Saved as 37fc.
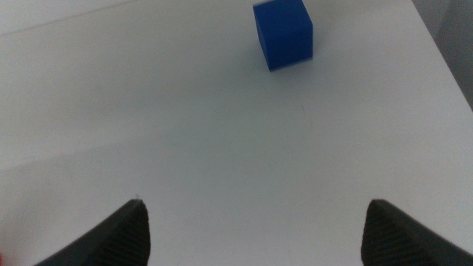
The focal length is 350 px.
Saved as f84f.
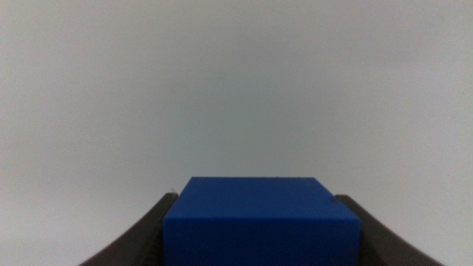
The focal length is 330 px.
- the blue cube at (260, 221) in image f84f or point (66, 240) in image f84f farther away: Point (66, 240) in image f84f.
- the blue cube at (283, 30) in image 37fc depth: 35.8 centimetres.
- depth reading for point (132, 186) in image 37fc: 36.9 centimetres.
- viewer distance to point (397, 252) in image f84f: 7.9 centimetres.
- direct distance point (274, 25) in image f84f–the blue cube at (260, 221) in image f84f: 22.2 centimetres.
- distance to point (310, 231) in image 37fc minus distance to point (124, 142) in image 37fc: -7.8 centimetres.
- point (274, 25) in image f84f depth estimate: 28.6 centimetres.
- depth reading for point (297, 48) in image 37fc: 37.8 centimetres.
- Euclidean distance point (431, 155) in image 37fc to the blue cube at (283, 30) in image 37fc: 18.5 centimetres.
